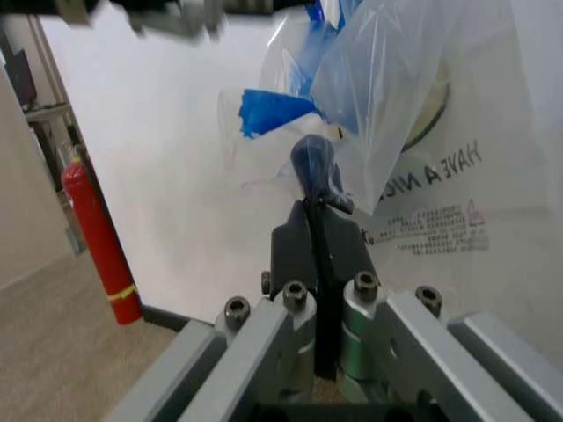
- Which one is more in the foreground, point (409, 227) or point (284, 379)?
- point (284, 379)
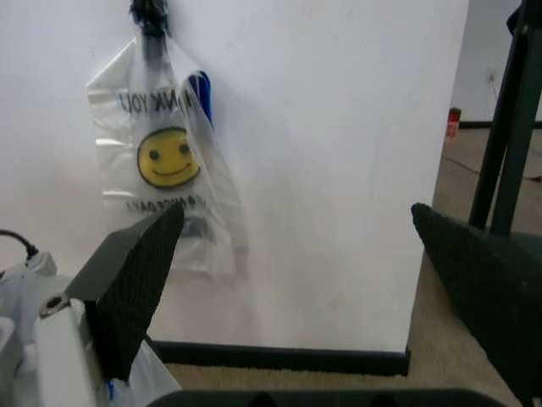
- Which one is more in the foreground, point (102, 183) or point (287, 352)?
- point (102, 183)
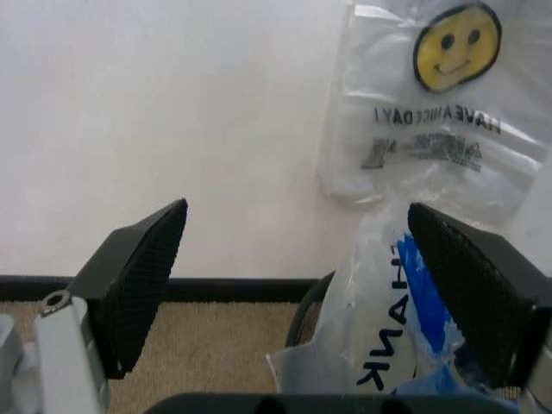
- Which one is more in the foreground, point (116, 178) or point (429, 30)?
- point (429, 30)
